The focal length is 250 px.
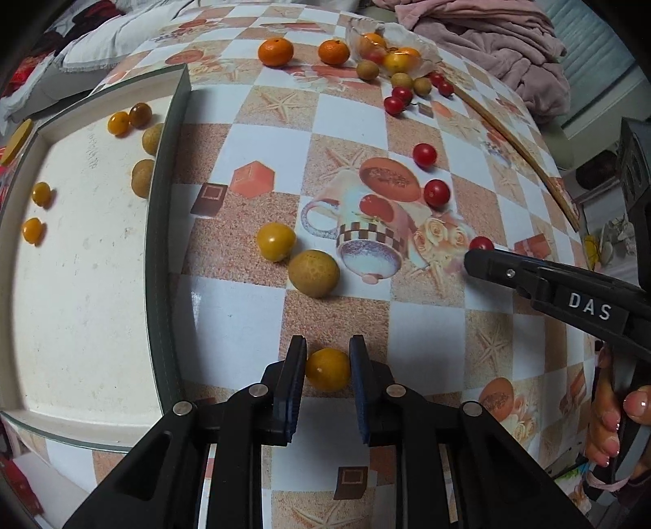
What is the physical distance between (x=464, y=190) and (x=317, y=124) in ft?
0.48

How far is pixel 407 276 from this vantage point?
0.17 meters

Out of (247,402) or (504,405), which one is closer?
(247,402)

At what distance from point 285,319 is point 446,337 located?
0.371ft

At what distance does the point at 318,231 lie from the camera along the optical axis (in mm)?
160

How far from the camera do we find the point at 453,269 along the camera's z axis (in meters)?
0.18

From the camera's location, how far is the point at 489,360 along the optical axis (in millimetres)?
166

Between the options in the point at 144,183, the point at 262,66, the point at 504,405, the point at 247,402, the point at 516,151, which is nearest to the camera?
the point at 247,402

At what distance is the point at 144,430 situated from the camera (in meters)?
0.10

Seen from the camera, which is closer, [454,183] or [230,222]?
[230,222]

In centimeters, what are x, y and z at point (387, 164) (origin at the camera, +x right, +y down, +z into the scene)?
(4.9, -9.3, 18.8)

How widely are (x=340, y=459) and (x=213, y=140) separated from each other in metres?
0.24

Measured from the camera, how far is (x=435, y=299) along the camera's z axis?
16.7 centimetres

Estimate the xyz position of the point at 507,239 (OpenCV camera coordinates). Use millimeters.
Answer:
(181, -39, 203)

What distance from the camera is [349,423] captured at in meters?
0.13

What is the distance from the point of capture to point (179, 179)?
148 millimetres

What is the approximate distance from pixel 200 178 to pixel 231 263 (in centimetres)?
7.0

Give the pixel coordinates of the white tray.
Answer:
(81, 285)

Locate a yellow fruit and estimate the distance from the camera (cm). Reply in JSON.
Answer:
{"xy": [327, 369], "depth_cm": 11.7}

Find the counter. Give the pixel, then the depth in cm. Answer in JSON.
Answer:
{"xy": [427, 325], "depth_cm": 16.1}
